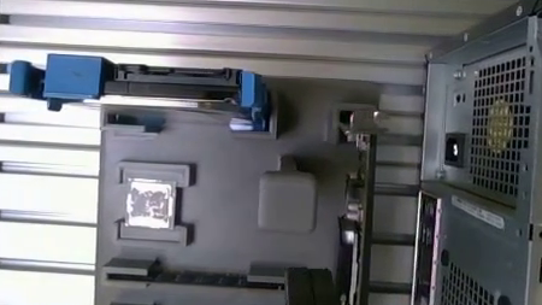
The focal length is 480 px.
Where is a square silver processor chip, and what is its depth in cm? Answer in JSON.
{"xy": [149, 203], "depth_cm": 36.1}
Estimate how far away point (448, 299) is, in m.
0.295
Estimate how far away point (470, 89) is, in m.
0.317
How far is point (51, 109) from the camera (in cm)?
24.8
